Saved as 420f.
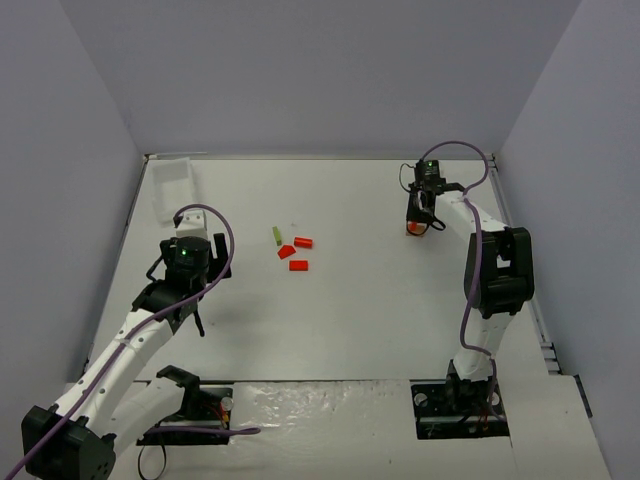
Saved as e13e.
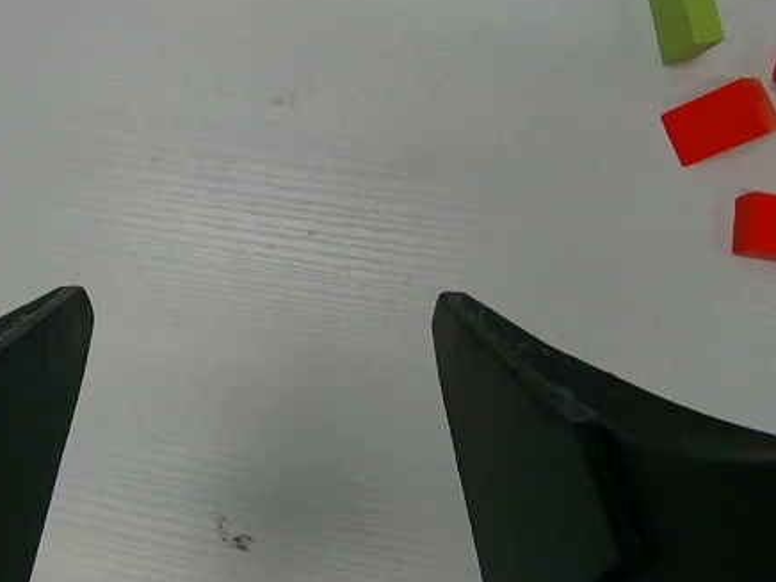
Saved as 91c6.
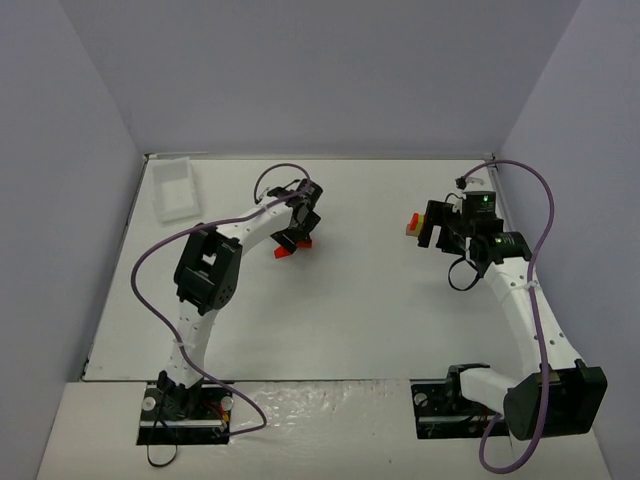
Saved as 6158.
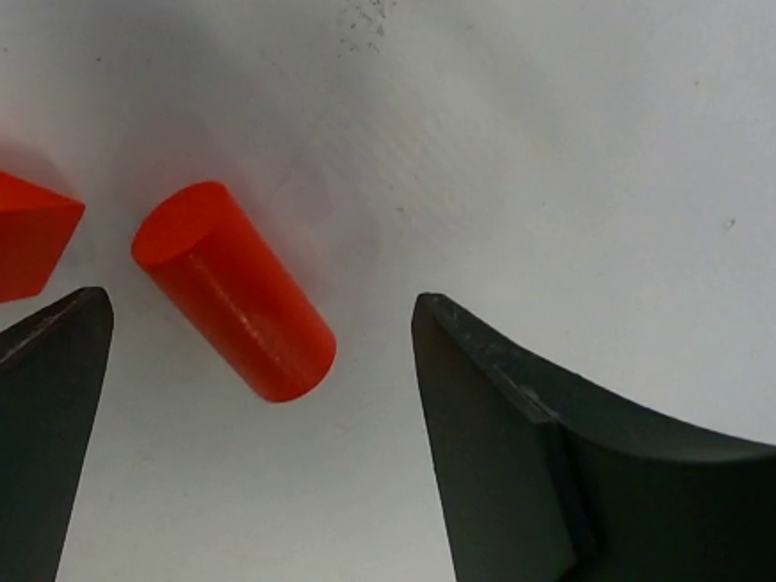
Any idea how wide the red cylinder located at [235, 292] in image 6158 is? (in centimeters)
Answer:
approximately 2.3 cm
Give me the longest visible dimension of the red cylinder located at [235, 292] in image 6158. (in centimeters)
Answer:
approximately 5.4 cm
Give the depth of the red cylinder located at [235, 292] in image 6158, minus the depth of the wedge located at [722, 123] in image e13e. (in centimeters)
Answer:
-14.6 cm
